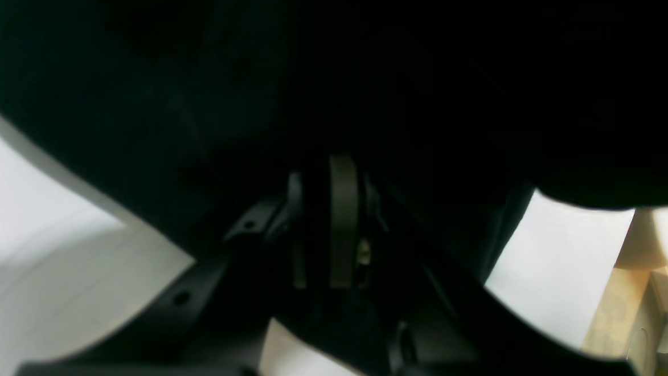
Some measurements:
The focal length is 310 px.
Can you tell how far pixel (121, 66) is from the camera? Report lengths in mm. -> Around 99 mm.
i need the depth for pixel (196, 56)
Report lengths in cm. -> Around 10.9 cm.
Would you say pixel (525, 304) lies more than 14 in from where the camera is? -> No.
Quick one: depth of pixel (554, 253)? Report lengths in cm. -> Around 18.1 cm.
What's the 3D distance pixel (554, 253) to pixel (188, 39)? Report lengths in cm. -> Around 21.4 cm.
